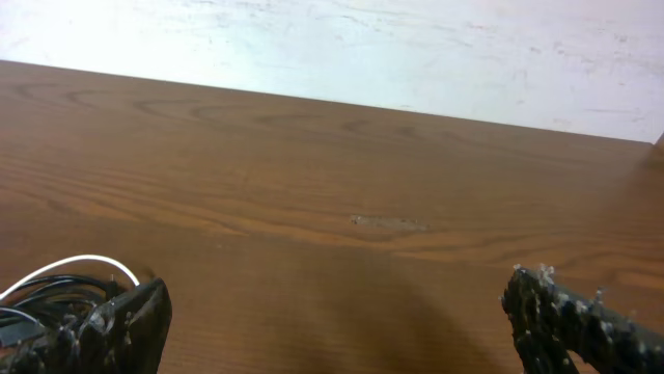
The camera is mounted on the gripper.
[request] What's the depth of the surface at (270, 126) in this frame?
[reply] Around 0.507 m
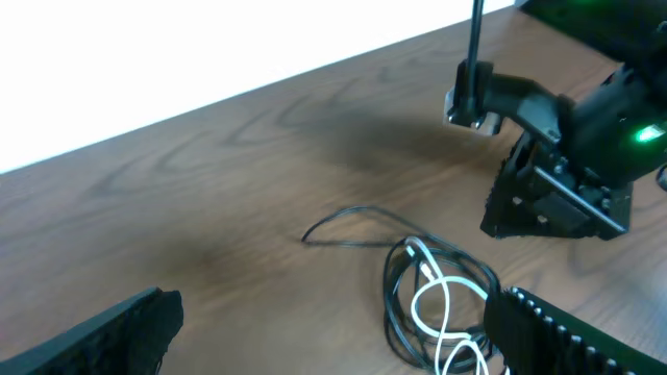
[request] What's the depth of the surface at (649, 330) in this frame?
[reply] Around 0.438 m
